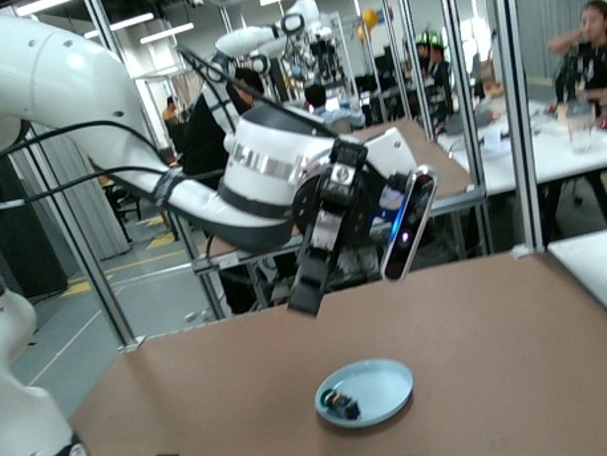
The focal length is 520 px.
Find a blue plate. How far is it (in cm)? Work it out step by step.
Location: (369, 387)
Edge pixels: (316, 394), (411, 394)
Size in the image = 411 − 316 = 95 px
Real size ≈ 17.9 cm
Distance from the camera = focal length × real size / size in the image = 520 × 17.9 / 95 = 98.0 cm
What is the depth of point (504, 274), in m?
1.27
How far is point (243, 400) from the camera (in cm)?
106.7
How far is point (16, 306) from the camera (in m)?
0.77
